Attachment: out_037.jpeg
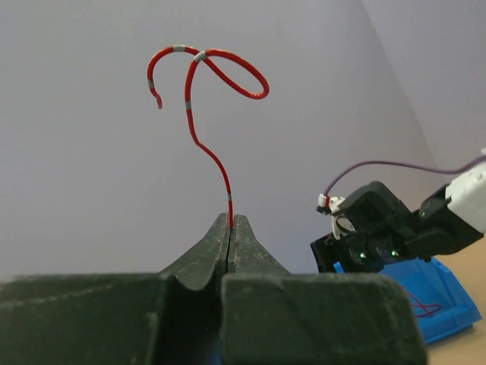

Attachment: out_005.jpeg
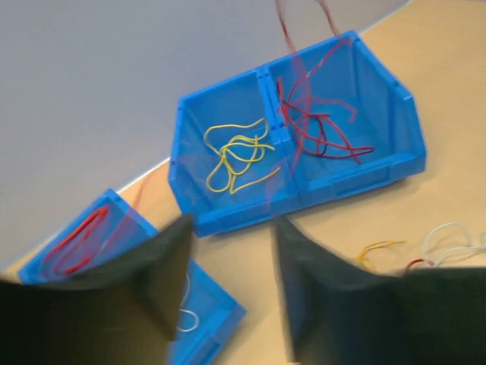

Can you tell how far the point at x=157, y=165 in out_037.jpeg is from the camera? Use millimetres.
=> 701
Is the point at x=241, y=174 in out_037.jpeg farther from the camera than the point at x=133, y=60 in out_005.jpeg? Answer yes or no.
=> Yes.
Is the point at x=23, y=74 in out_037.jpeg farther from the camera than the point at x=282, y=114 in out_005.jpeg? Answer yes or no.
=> Yes.
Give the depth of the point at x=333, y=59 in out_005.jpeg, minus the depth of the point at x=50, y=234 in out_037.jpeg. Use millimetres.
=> -166
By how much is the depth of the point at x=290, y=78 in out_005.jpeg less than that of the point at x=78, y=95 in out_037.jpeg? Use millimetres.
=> 144
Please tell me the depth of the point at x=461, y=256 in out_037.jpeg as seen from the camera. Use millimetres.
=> 692
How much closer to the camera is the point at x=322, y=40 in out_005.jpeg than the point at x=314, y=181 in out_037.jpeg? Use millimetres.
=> 206
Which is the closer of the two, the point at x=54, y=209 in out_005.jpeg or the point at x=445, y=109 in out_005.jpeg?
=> point at x=445, y=109 in out_005.jpeg
